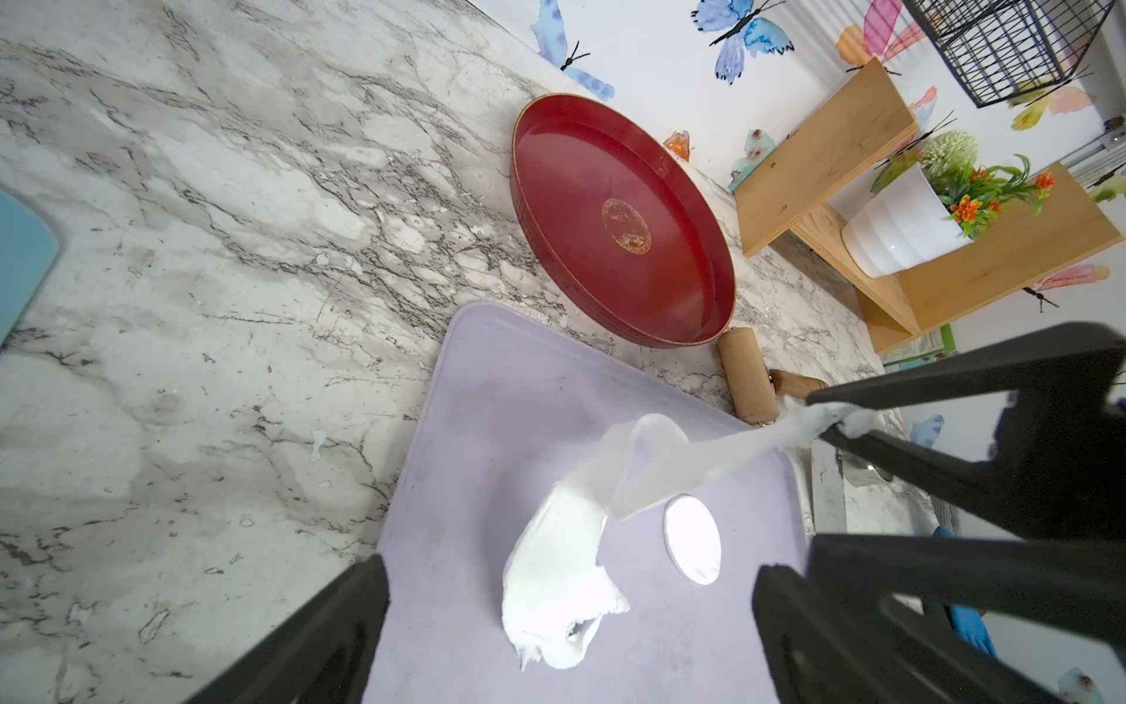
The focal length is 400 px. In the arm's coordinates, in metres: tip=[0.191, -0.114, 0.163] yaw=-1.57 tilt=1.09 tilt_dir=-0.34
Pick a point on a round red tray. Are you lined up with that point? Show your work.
Round red tray: at (623, 236)
Where the gripper would land if it went straight down: (412, 592)
Error right in the picture: about 0.165 m
Error up in the picture: about 0.323 m
Picture right, in the arm's axes = (cos(yaw), sin(yaw)) = (cos(-1.57), sin(-1.57)) = (0.001, -1.000)
Picture up, in the arm's axes = (-sin(yaw), cos(yaw)) = (1.000, 0.001)
Move = error right * picture right + error up * picture up = 0.165 * (0.001, -1.000) + 0.323 * (1.000, 0.001) = (0.323, -0.165) m
Target = tip + move = (0.191, -0.114) + (0.323, -0.165) = (0.514, -0.279) m
Distance to move = sqrt(0.323^2 + (-0.165)^2) = 0.363 m
Lined up (within 0.02 m)? 0.363 >= 0.02, so no
